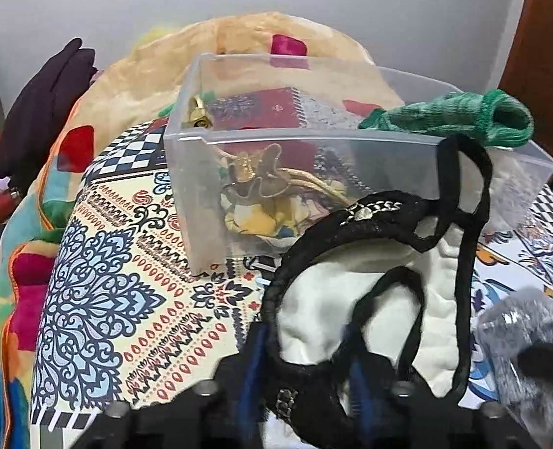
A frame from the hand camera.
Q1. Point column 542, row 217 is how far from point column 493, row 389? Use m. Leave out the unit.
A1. 0.23

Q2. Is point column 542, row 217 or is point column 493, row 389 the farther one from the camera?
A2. point column 542, row 217

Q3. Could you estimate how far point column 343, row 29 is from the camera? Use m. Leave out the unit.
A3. 1.27

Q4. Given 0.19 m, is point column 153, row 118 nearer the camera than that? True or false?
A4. False

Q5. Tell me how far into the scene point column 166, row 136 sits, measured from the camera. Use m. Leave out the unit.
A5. 0.10

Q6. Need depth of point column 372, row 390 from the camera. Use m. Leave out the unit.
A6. 0.07

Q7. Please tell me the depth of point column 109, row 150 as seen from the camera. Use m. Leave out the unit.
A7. 0.30

